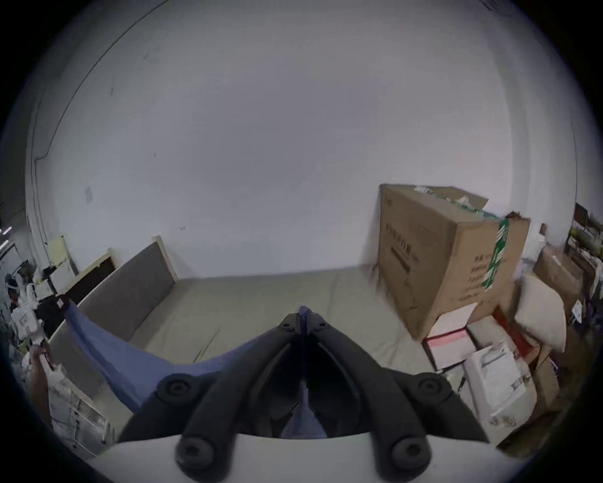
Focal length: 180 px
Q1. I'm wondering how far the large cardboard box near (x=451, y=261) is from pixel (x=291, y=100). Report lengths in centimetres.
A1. Around 96.9 cm.

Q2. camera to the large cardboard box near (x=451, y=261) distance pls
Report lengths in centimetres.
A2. Roughly 40.0 cm from the viewpoint.

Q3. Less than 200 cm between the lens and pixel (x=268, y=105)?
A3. Yes.

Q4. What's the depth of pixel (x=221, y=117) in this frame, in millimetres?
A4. 757 mm or so.

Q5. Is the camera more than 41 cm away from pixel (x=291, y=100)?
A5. Yes.

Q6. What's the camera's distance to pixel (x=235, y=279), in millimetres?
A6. That's 1145 mm.

